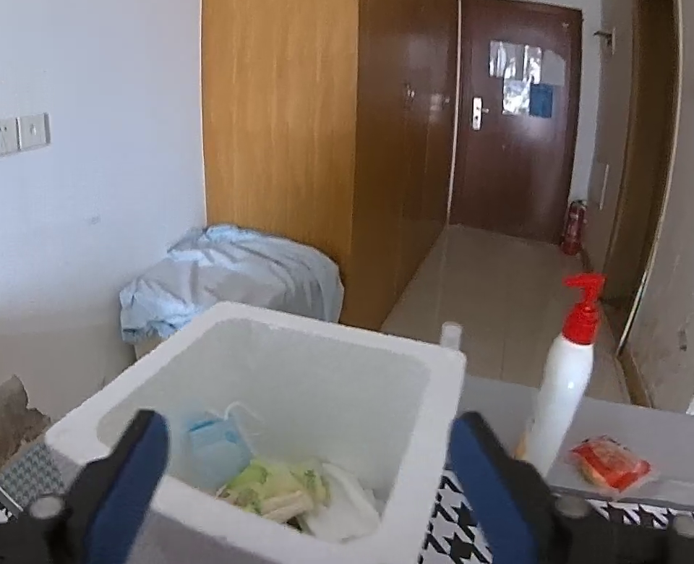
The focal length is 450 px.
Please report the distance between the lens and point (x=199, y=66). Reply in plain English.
The picture puts point (x=199, y=66) at a depth of 1.4m.
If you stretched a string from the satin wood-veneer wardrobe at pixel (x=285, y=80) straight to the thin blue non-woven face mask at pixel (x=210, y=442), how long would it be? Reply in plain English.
Measured point to point, the satin wood-veneer wardrobe at pixel (x=285, y=80) and the thin blue non-woven face mask at pixel (x=210, y=442) are 1.3m apart.
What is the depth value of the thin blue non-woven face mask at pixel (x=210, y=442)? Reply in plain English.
The thin blue non-woven face mask at pixel (x=210, y=442) has a depth from the camera of 0.3m.
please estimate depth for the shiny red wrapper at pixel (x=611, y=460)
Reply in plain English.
The shiny red wrapper at pixel (x=611, y=460) sits 0.3m from the camera.
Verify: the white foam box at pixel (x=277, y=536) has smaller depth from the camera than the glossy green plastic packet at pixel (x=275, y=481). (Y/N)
Y
